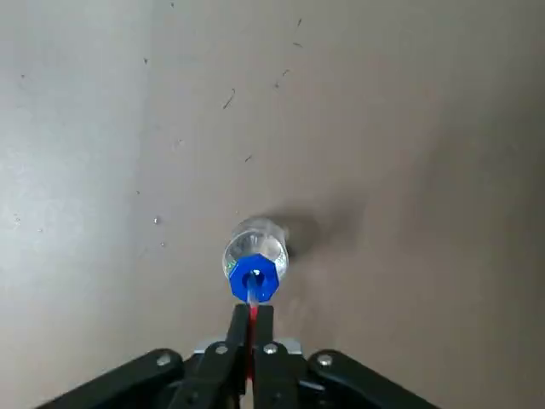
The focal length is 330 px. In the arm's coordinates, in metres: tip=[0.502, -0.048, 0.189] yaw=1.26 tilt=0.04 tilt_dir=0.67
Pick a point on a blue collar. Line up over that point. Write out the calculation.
Blue collar: at (254, 278)
Where the gripper would land: (257, 266)
Gap right in the picture ≈ -0.003 m
Gap up in the picture ≈ -0.009 m
Picture right, in the arm's axes = (cos(yaw), sin(yaw)) = (cos(1.26), sin(1.26)) = (0.306, 0.952)
Picture up, in the arm's axes = (-sin(yaw), cos(yaw)) = (-0.952, 0.306)
Move = gap right * picture right + gap up * picture up = -0.003 * (0.306, 0.952) + (-0.009) * (-0.952, 0.306) = (0.008, -0.006) m
New position = tip + move = (0.502, -0.048) + (0.008, -0.006) = (0.510, -0.054) m
Length of the move = sqrt(0.008^2 + (-0.006)^2) = 0.010 m
Lined up before the move (within 0.02 m)? 0.010 < 0.02, so yes
